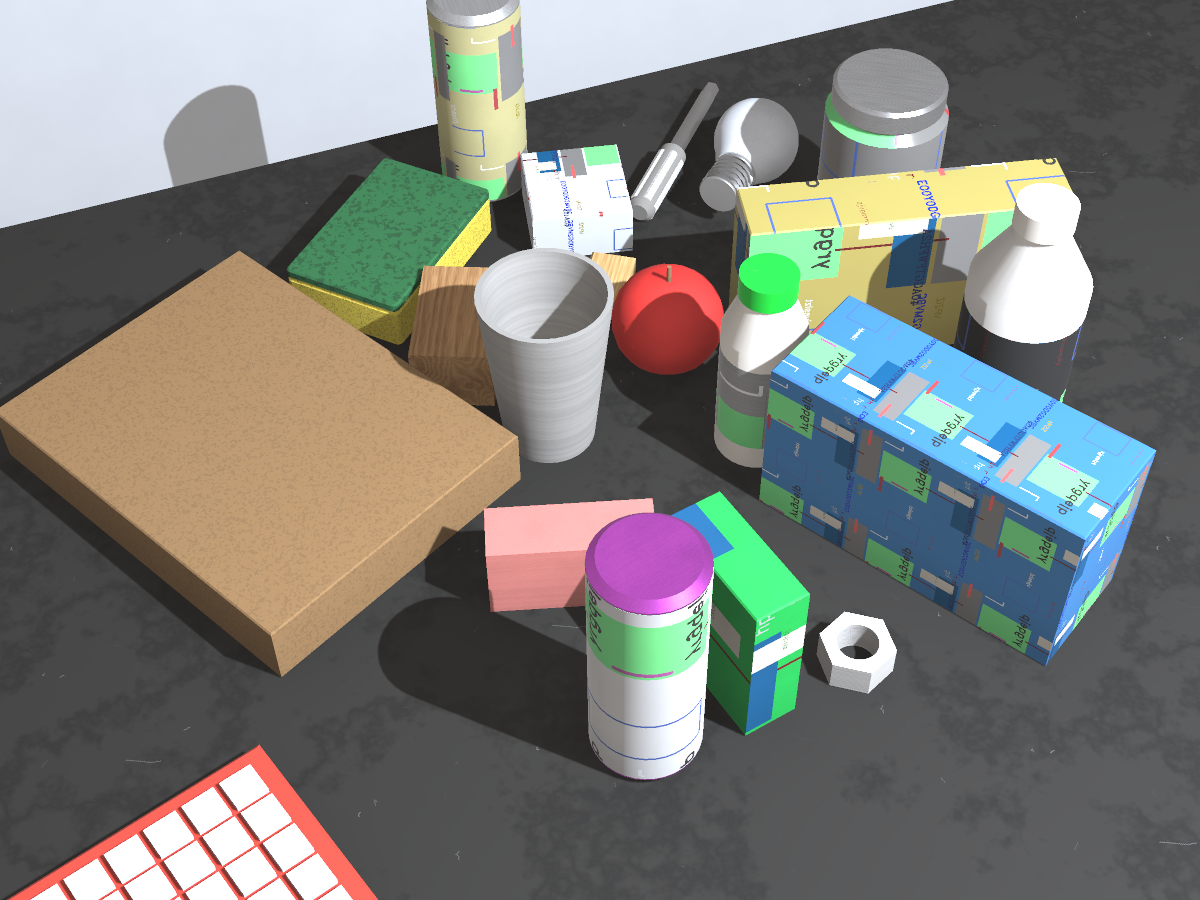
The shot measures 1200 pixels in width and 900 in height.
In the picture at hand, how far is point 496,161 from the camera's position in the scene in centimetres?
104.1

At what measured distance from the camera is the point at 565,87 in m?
1.445

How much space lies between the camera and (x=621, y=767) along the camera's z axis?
78.6 cm

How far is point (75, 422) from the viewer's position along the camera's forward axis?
35.38 inches

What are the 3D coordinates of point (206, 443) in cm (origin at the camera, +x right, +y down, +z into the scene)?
(-20.1, -0.3, 88.8)

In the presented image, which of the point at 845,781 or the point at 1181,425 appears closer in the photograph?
the point at 845,781

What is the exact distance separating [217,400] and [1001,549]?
40.6cm

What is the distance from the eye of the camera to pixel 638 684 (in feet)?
2.406

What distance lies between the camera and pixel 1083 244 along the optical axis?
3.405 feet

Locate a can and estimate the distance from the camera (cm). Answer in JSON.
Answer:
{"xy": [479, 91], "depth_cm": 100.1}

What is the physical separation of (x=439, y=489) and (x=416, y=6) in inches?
23.44

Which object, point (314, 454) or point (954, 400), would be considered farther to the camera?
point (314, 454)

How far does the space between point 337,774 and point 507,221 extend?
1.285ft

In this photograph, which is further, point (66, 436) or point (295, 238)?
point (295, 238)

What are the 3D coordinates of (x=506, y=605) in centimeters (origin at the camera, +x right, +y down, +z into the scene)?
(-4.6, 7.7, 85.6)

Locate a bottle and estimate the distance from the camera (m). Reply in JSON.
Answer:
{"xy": [1029, 293], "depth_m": 0.834}

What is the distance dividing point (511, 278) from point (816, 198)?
16.8 cm

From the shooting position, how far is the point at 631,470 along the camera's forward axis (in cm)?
92.0

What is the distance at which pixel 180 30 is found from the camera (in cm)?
127.6
